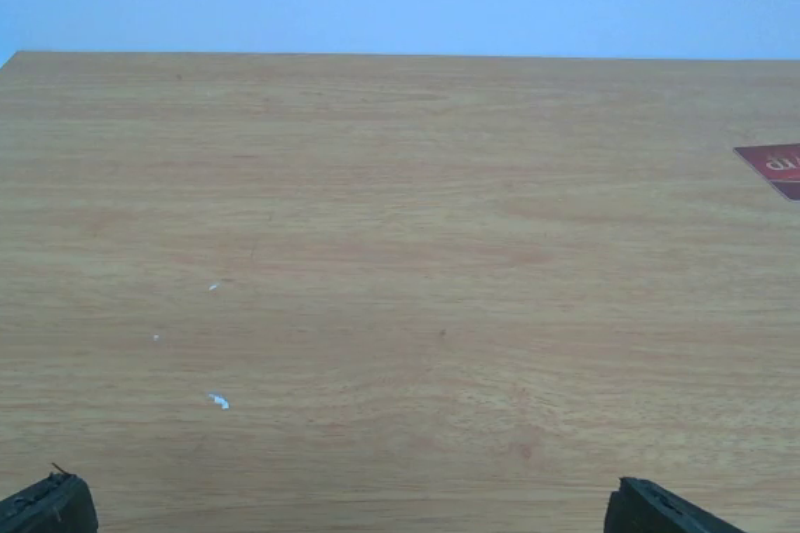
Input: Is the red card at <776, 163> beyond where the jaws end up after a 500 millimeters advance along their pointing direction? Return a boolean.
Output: false
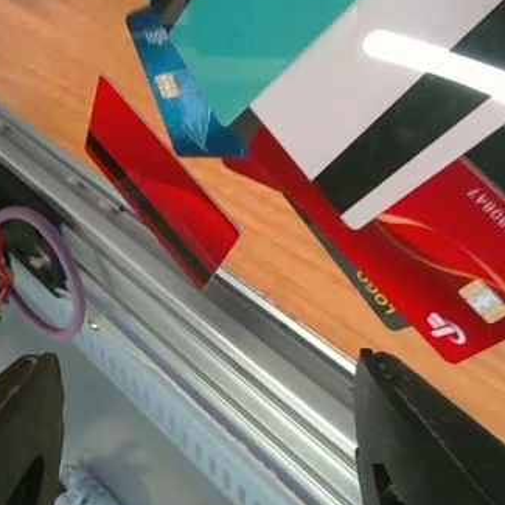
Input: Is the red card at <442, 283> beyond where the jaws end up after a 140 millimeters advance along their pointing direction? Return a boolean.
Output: false
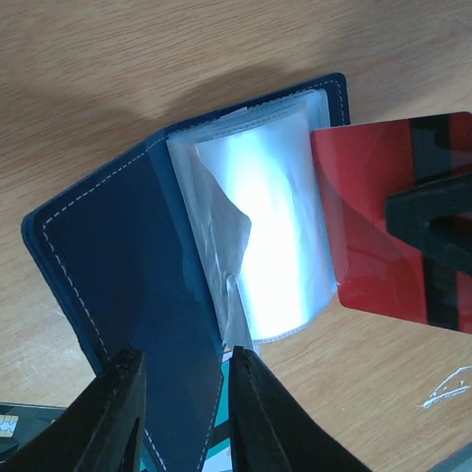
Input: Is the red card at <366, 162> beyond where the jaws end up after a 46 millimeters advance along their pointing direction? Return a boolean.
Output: true
